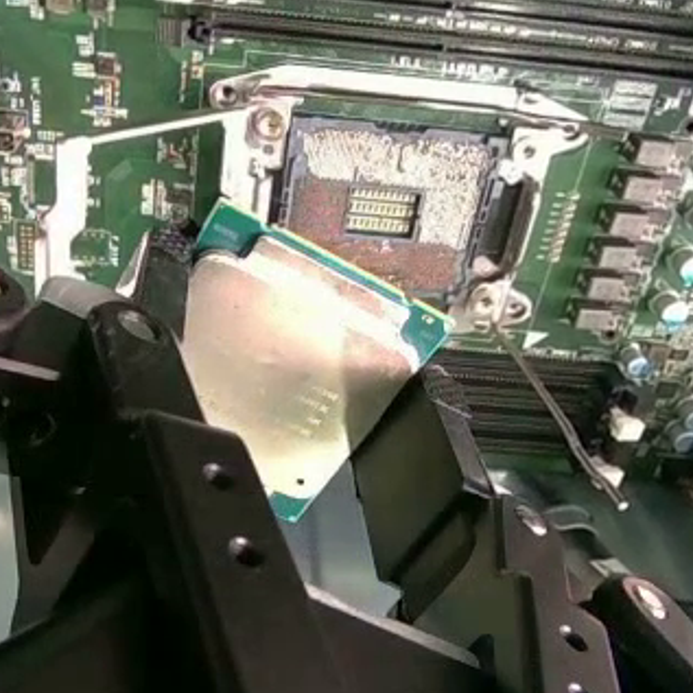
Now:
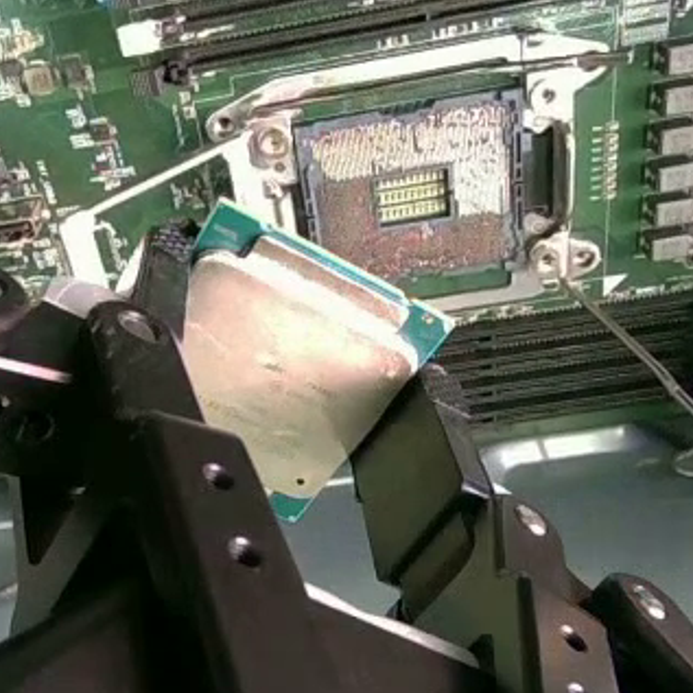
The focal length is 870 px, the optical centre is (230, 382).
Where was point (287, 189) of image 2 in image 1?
[270, 172]
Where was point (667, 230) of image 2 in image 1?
[594, 303]
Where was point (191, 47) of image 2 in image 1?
[218, 9]
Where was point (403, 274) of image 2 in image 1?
hidden
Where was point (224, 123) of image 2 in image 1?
[227, 92]
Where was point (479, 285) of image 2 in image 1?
hidden
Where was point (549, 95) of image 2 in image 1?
[530, 151]
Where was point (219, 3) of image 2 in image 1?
out of view
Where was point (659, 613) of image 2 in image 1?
on the gripper
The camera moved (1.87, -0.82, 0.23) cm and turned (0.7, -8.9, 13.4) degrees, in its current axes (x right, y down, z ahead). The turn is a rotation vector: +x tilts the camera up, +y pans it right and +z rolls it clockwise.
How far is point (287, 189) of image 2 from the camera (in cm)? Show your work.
In image 1: (270, 172)
Lens distortion: small
Without the rotation = (270, 172) rotated by (-0.7, 8.9, -13.4) degrees = (356, 161)
Disparity in x = 356 - 287 = 69 px
Pixels from centre = 356 - 230 = 126 px
Depth = (focal length * move right - pixels from centre * move ahead) / disparity = (870 * 1.87 - 126 * 0.23) / 69 = (1626.9 - 28.98) / 69 = 1597.92 / 69 = 23.2 cm
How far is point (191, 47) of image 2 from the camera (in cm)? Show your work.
In image 1: (218, 9)
Lens distortion: small
Without the rotation = (218, 9) rotated by (-0.7, 8.9, -13.4) degrees = (267, 18)
Disparity in x = 267 - 191 = 76 px
Pixels from centre = 267 - 230 = 37 px
Depth = (focal length * move right - pixels from centre * move ahead) / disparity = (870 * 1.87 - 37 * 0.23) / 76 = (1626.9 - 8.51) / 76 = 1618.39 / 76 = 21.3 cm
